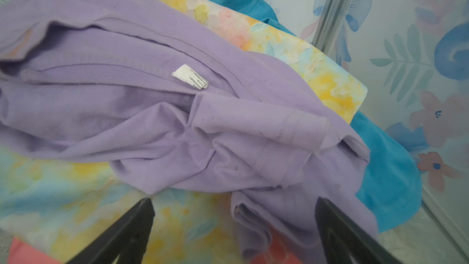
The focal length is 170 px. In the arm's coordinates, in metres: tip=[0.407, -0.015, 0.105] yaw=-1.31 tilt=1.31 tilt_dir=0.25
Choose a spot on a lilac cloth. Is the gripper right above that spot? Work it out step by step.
Lilac cloth: at (95, 102)
Spot straight below the gripper: (229, 234)
Error right in the picture ≈ -0.098 m
Error up in the picture ≈ 0.058 m
Picture right, in the arm's axes = (cos(yaw), sin(yaw)) = (cos(-1.31), sin(-1.31)) = (0.258, -0.966)
Picture up, in the arm's axes = (-sin(yaw), cos(yaw)) = (0.966, 0.258)
Move = error right · picture right + error up · picture up = -0.098 · (0.258, -0.966) + 0.058 · (0.966, 0.258) = (0.031, 0.110) m
Target = tip + move = (0.407, -0.015) + (0.031, 0.110) = (0.438, 0.095) m
Distance to move = √(0.031² + 0.110²) = 0.114 m
Lined up (within 0.02 m)? 0.114 ≥ 0.02, so no
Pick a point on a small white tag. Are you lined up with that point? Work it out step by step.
Small white tag: at (184, 74)
Spot straight below the gripper: (229, 234)
Error right in the picture ≈ -0.040 m
Error up in the picture ≈ 0.086 m
Picture right, in the arm's axes = (cos(yaw), sin(yaw)) = (cos(-1.31), sin(-1.31)) = (0.258, -0.966)
Picture up, in the arm's axes = (-sin(yaw), cos(yaw)) = (0.966, 0.258)
Move = error right · picture right + error up · picture up = -0.040 · (0.258, -0.966) + 0.086 · (0.966, 0.258) = (0.073, 0.061) m
Target = tip + move = (0.407, -0.015) + (0.073, 0.061) = (0.480, 0.046) m
Distance to move = √(0.073² + 0.061²) = 0.095 m
Lined up (within 0.02 m)? 0.095 ≥ 0.02, so no
